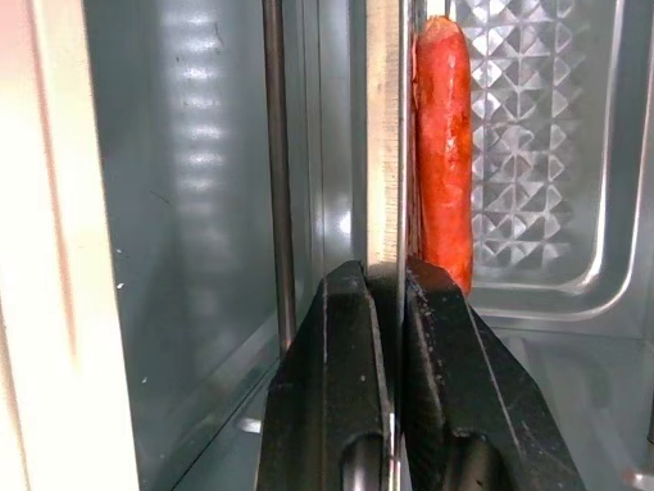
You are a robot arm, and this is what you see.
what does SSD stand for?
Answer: Solid-state drive
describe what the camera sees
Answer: A black gripper reaches into a shiny metal compartment, next to a reddish sausage-like item, with a textured metal surface on the right and a pale strip along the left edge.
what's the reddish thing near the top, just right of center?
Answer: It looks like a sausage.
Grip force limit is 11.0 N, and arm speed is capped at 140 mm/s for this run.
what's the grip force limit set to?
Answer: 11.0 N
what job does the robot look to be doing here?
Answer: Handling food
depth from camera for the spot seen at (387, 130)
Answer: Around 7.8 cm.
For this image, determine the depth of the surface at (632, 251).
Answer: Around 25.8 cm.
